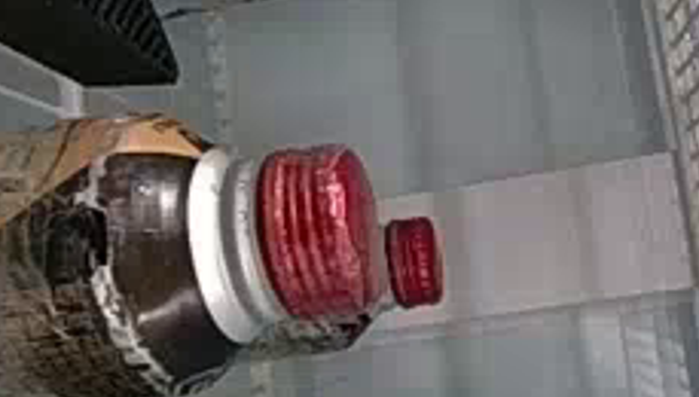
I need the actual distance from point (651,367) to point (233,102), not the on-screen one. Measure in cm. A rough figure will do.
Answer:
About 32 centimeters
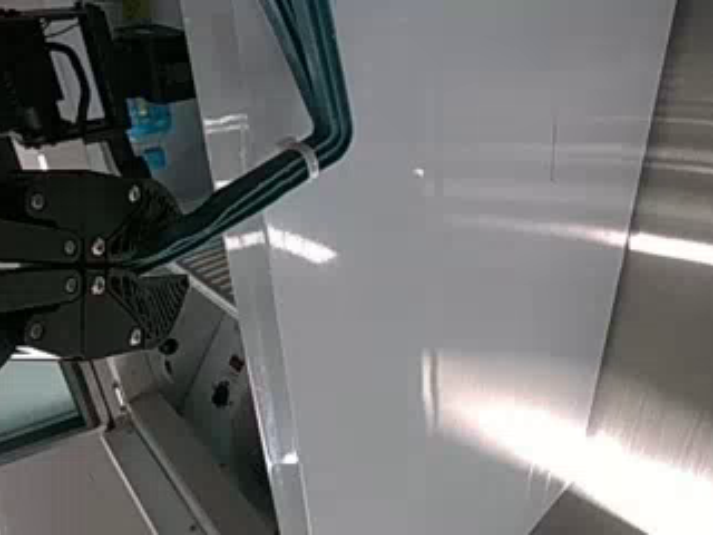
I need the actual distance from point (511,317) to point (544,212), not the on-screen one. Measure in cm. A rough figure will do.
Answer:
About 11 centimeters
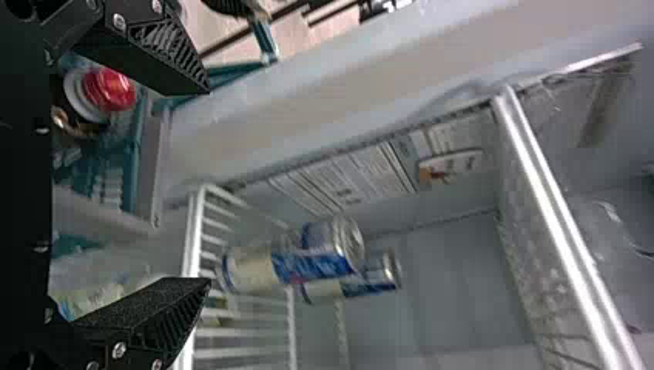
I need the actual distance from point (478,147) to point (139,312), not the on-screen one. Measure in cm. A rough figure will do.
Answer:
About 33 centimeters
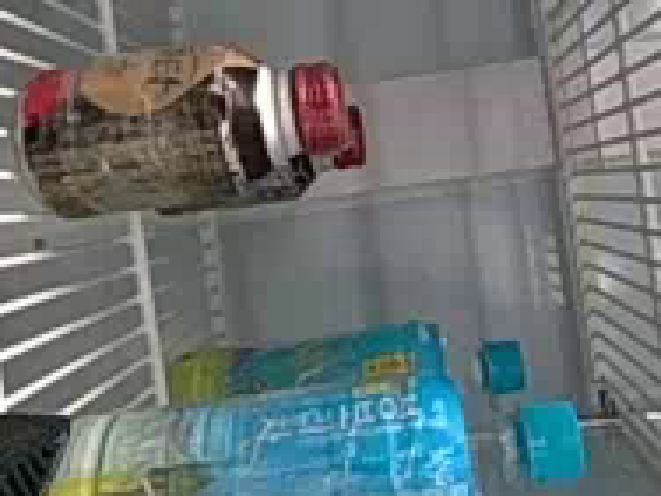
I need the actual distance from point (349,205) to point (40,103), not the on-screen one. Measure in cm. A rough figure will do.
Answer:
About 33 centimeters
